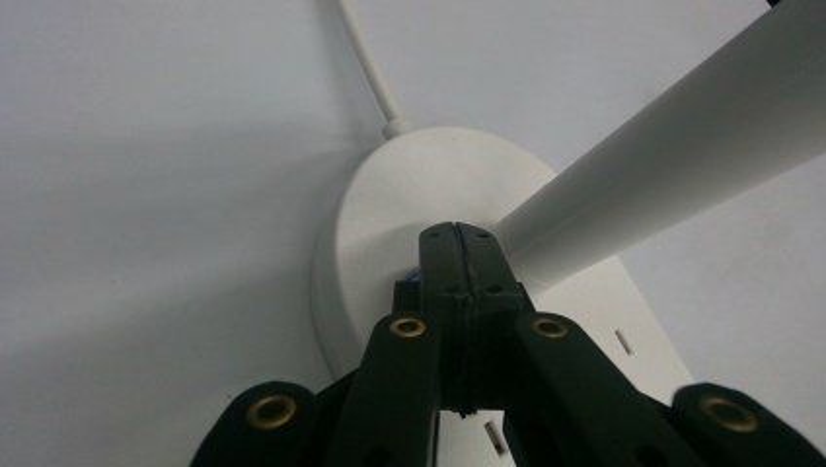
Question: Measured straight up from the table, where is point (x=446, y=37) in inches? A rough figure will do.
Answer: 0 inches

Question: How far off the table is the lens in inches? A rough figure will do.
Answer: 5 inches

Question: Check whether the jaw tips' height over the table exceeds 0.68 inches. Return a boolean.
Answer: true

